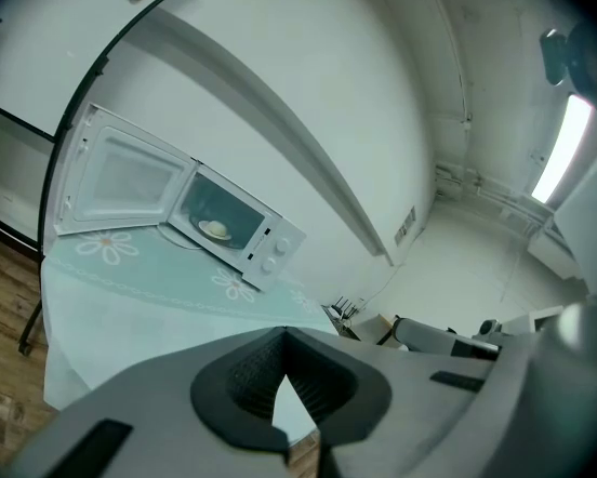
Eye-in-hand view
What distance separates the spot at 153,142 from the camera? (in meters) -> 0.256
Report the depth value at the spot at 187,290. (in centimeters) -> 32.0
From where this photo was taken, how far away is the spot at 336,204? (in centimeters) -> 147.8
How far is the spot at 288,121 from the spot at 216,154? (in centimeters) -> 45.0
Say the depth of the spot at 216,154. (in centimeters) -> 76.0
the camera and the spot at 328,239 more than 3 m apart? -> no
